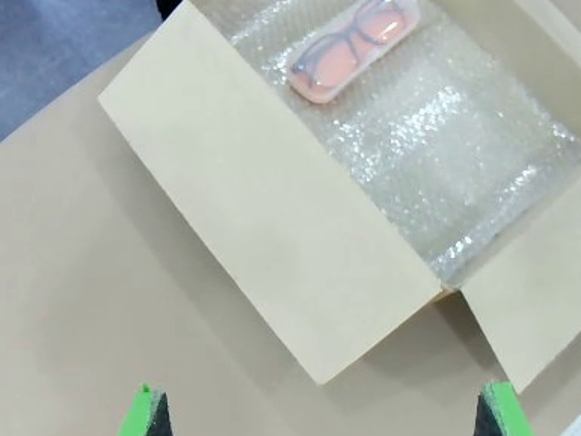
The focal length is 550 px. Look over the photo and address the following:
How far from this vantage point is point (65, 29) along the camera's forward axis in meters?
1.65

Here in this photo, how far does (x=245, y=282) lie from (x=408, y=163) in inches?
7.89

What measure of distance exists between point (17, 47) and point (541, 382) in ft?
5.93

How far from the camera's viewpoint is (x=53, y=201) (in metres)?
0.52

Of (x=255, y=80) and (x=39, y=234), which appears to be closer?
(x=255, y=80)

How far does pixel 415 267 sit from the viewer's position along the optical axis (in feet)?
1.32

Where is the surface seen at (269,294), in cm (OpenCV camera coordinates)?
(-1.7, 6.2, 44.0)

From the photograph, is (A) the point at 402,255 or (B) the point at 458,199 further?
(B) the point at 458,199

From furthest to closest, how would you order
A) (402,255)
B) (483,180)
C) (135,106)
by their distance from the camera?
(483,180) → (135,106) → (402,255)

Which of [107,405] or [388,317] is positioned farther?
[107,405]

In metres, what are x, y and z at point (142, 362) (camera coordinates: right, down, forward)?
(-0.136, 0.131, 0.476)

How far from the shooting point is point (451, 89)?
54.8 cm

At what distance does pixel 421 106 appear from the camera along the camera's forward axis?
542mm

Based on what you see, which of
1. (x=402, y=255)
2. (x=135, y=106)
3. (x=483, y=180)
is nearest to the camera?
(x=402, y=255)

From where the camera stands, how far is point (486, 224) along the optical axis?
1.645ft

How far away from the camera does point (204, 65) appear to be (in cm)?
46.1

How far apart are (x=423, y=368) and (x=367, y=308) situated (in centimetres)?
11.1

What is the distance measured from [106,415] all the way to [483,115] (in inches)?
18.75

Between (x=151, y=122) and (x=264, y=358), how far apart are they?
9.24 inches

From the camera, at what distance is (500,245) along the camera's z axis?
42.7 cm

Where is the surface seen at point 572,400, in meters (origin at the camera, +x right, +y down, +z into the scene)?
(0.276, 0.176, 0.465)

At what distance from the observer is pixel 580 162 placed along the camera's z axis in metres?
0.49

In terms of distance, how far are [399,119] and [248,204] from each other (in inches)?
7.53
